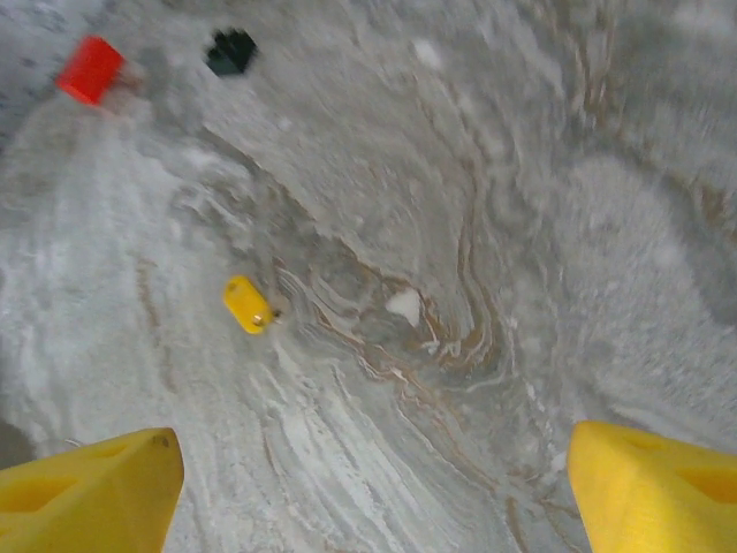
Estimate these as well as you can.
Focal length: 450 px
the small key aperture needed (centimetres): 2.3
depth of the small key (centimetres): 28.5
